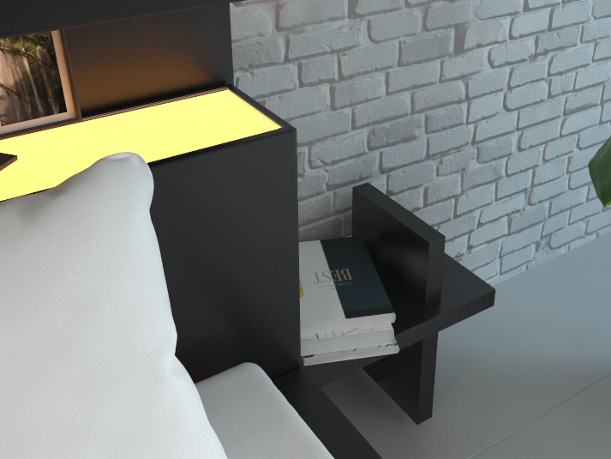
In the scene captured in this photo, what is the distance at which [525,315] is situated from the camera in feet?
6.36

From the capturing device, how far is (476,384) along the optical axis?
174 cm

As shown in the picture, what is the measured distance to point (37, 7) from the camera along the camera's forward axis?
0.92 metres

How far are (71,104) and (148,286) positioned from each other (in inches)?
15.2

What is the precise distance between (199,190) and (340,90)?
0.53m

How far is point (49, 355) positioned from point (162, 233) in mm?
301

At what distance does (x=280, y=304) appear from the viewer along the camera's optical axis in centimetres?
122

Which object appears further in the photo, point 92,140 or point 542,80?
point 542,80

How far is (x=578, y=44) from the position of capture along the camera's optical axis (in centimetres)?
180

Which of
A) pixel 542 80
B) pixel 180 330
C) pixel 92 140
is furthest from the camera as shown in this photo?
pixel 542 80

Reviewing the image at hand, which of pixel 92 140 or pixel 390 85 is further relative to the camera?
pixel 390 85

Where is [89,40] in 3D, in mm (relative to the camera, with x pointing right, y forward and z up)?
(-315, 1090, 274)

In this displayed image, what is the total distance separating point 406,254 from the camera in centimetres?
149

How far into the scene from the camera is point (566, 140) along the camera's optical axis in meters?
1.94

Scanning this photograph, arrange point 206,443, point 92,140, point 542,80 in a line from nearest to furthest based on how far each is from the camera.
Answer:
point 206,443, point 92,140, point 542,80

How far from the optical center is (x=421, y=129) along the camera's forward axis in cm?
164

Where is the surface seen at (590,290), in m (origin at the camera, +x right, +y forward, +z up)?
(0.76, 2.02, -0.16)

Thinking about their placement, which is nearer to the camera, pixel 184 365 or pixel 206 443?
pixel 206 443

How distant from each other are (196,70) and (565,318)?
1198 mm

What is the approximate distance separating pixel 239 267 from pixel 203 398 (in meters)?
0.19

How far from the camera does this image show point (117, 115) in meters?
1.13

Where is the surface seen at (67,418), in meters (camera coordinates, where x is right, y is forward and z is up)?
(-0.23, 0.77, -0.18)

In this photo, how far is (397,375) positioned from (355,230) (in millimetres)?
318
